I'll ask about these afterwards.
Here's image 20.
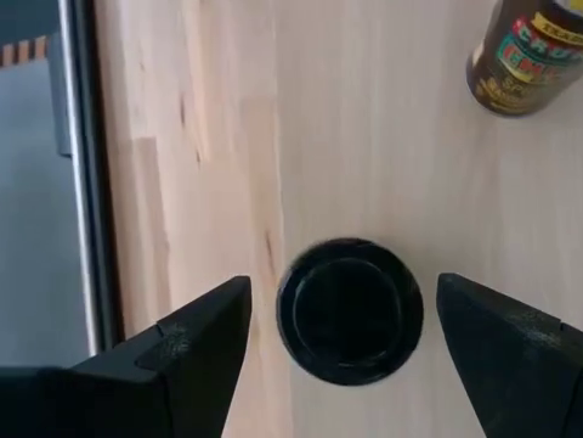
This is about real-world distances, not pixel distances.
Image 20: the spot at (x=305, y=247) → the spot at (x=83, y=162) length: 0.300 metres
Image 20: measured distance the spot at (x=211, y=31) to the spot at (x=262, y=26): 0.053 metres
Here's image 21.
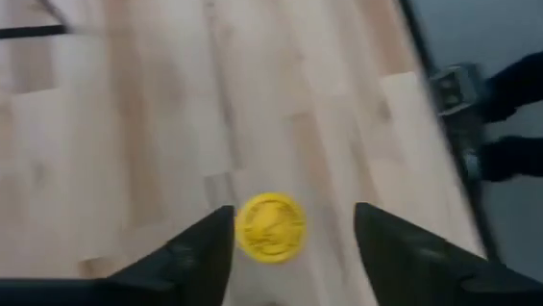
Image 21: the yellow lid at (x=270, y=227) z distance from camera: 0.209 metres
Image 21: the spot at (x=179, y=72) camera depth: 0.340 metres
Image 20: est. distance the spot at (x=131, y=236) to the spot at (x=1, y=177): 1.302 metres
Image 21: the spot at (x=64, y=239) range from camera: 0.289 metres
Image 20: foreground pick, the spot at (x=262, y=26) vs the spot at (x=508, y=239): The spot at (x=508, y=239)
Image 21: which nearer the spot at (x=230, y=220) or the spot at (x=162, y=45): The spot at (x=230, y=220)
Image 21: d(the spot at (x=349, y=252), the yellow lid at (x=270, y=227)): 0.147 metres
